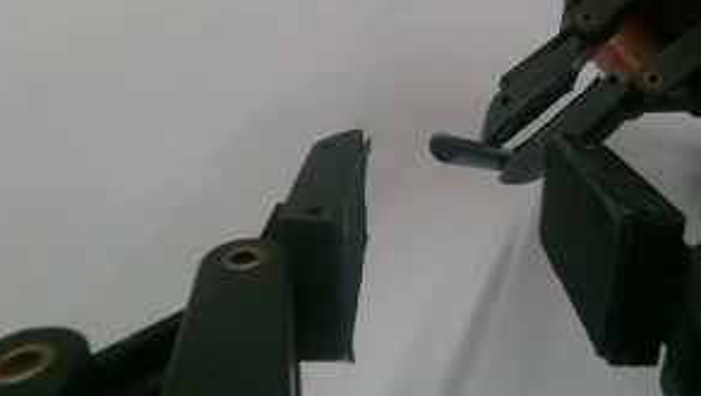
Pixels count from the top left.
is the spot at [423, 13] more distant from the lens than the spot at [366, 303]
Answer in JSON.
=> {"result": true}
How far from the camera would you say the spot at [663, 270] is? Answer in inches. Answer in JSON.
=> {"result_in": 2.8}
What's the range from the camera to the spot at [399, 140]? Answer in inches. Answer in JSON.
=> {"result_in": 11.0}
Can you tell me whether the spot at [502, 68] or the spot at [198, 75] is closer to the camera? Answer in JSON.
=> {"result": "spot at [198, 75]"}
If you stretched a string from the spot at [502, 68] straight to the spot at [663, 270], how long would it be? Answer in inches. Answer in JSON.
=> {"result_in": 11.6}
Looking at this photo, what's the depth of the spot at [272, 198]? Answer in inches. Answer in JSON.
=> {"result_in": 9.4}
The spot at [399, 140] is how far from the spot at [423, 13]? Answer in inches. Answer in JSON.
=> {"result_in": 5.5}
